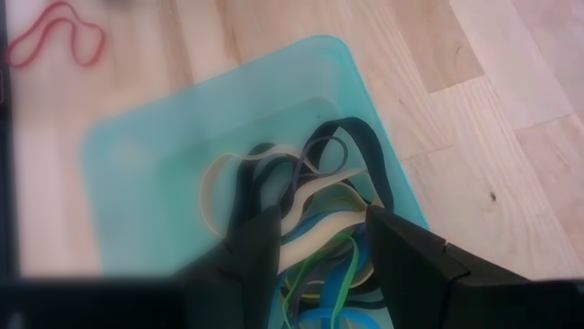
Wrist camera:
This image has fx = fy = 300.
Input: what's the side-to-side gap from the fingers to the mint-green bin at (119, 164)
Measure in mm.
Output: 164 left
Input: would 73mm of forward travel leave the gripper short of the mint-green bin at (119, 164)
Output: Yes
